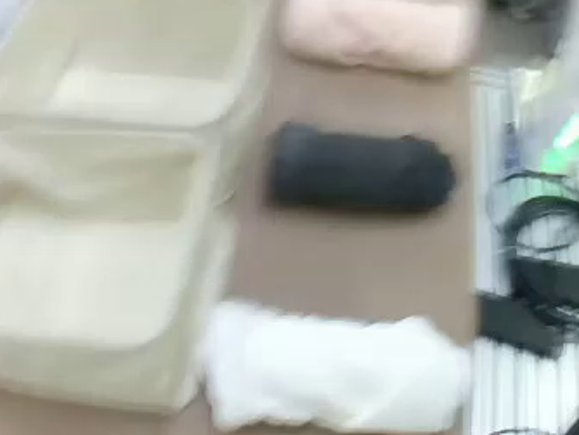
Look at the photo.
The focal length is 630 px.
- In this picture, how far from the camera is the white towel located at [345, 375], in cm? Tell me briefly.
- Its depth is about 52.2 cm.
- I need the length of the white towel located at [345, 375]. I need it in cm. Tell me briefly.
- Around 22.7 cm long.
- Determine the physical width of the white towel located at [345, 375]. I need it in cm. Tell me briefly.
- I'd say 9.7 cm.
